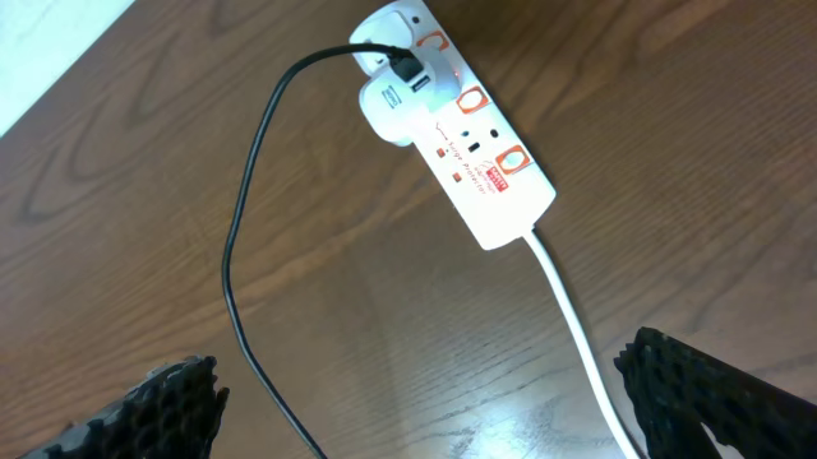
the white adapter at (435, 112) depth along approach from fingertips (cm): 22.6
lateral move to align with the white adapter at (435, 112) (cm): 2.0 right
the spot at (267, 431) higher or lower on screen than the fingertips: lower
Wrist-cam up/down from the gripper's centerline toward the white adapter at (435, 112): up
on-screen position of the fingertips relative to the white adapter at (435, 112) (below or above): below
